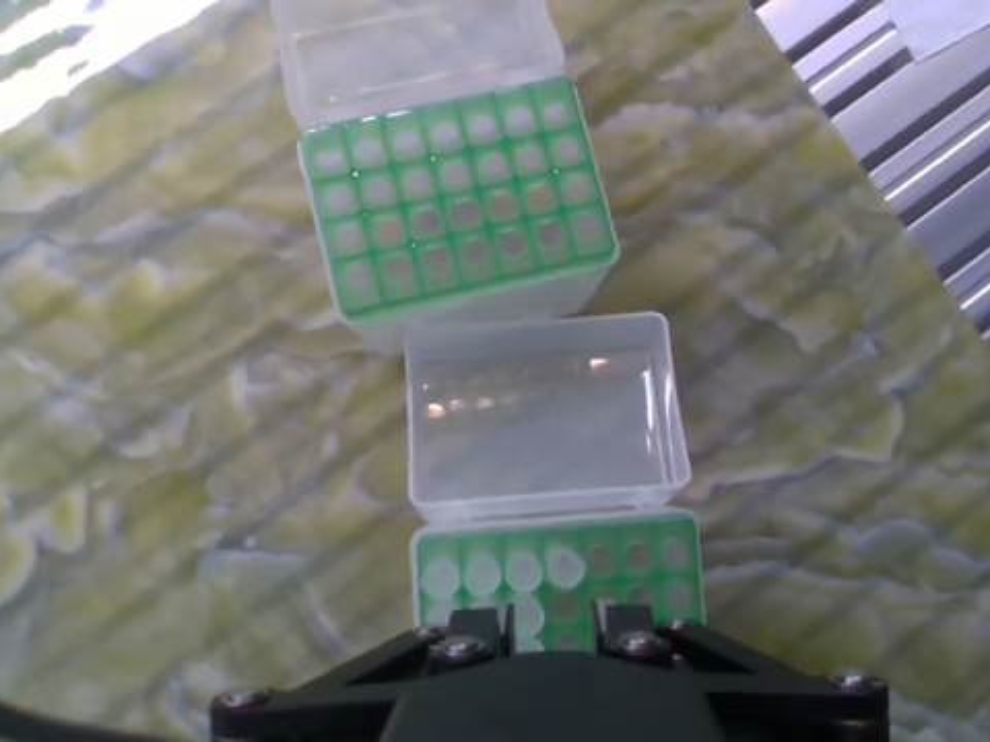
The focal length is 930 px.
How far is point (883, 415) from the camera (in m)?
0.56
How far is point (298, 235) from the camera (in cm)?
52.8
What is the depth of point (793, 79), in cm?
56.1
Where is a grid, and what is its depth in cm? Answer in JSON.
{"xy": [452, 184], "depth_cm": 40.2}
